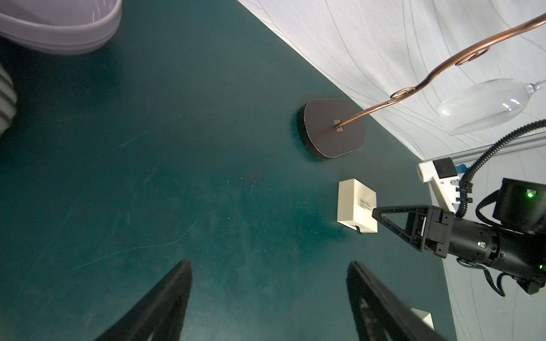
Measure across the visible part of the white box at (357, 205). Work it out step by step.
Actual size ≈ 8.1 cm
Edge pixels: (337, 205), (376, 205)
Size in pixels = 376 − 337 = 39 px
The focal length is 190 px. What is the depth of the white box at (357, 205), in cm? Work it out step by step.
Distance from the camera = focal length × actual size ÷ size in pixels = 190 × 8.1 ÷ 39 = 39.5 cm
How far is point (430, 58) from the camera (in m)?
0.414
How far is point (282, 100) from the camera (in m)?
0.357
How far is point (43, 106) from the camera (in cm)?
17.4
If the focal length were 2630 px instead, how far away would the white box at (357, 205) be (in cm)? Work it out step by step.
Distance from the camera = focal length × actual size ÷ size in pixels = 2630 × 8.1 ÷ 39 = 546.2 cm
